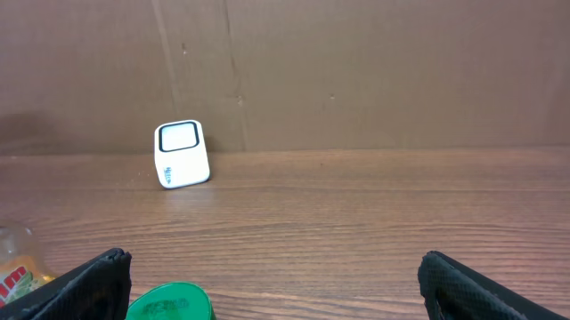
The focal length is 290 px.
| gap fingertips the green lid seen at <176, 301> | 0.152 m |
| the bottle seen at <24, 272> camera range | 0.227 m |
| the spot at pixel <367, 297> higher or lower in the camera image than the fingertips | lower |
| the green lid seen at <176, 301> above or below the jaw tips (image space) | below |
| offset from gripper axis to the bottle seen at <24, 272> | 0.205 m left / 0.105 m down |
